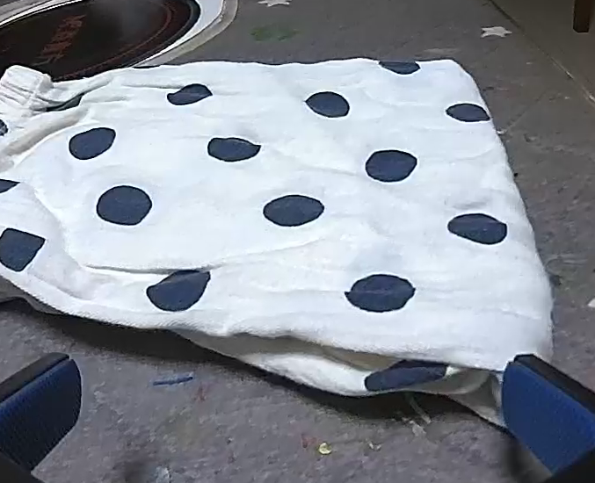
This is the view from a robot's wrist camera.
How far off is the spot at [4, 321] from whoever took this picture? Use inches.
9.3 in.
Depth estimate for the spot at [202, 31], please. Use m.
0.467 m.
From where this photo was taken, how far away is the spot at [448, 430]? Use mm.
182 mm.
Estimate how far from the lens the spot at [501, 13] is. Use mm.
438 mm.
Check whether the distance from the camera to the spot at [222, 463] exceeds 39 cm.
No.
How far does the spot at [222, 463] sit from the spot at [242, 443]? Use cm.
0.8 cm.
